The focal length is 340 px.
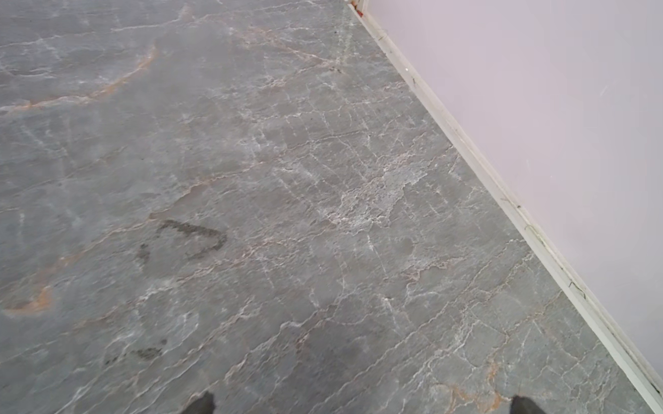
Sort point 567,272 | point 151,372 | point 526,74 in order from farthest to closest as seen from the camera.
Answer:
1. point 526,74
2. point 567,272
3. point 151,372

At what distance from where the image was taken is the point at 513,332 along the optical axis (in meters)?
0.21

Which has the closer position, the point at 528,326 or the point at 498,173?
the point at 528,326

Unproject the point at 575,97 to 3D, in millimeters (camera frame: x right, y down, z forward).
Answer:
(187, -78, 247)

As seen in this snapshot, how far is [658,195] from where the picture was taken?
0.690 feet

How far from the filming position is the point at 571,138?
253mm

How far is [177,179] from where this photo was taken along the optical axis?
0.812ft

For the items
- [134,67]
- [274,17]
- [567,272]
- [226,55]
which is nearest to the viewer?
[567,272]

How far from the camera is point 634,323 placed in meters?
0.23

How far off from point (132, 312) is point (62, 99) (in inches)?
6.92

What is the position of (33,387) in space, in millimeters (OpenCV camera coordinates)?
(-140, 80, 171)

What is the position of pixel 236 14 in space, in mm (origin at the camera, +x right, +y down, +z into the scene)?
(-96, -186, 372)

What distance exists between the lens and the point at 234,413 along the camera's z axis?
17.2 centimetres

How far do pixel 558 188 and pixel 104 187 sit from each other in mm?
339

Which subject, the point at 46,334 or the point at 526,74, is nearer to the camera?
the point at 46,334

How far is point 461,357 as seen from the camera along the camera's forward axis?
19.8 centimetres

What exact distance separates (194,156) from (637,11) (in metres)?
0.31

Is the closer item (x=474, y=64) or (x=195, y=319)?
(x=195, y=319)

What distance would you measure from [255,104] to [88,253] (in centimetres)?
16.1

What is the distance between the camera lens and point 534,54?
0.27 metres

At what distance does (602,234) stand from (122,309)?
328mm

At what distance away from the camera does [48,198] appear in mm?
228

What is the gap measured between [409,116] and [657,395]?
27.1 cm
